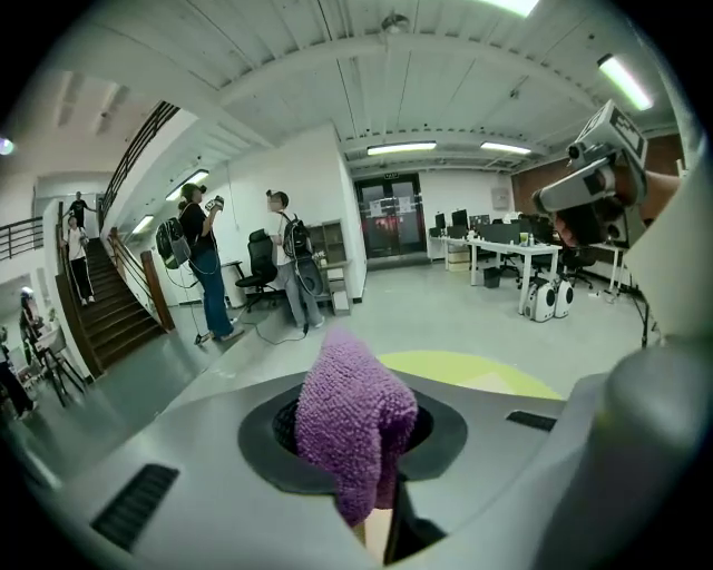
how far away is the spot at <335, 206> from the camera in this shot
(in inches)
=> The camera is 87.9 inches from the spot at <335, 206>.
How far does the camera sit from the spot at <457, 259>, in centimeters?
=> 329.6 centimeters or so.
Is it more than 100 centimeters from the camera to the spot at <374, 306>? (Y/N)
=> Y.
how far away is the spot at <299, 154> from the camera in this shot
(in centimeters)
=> 204.6 centimeters, roughly.
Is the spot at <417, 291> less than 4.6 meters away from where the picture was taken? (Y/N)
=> Y.
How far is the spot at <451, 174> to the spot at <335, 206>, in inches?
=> Straight line: 153.5 inches.
